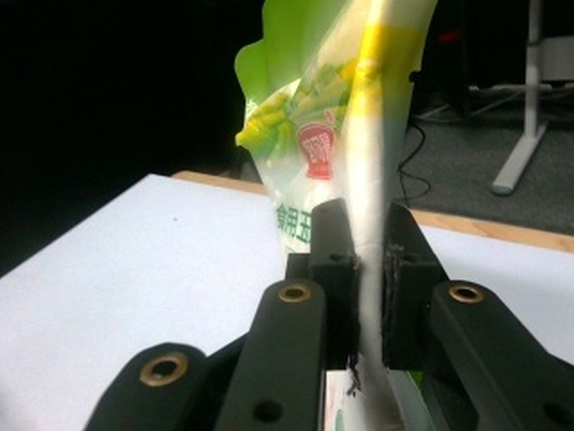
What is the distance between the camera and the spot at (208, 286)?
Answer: approximately 0.429 m
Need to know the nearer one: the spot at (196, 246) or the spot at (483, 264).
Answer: the spot at (483, 264)
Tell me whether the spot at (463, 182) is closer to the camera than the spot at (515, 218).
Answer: no
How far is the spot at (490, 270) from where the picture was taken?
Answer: approximately 0.319 m
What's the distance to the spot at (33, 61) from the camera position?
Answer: approximately 1.025 m
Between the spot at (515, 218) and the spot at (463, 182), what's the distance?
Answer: approximately 0.285 m
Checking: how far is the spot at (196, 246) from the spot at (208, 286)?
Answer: approximately 0.084 m
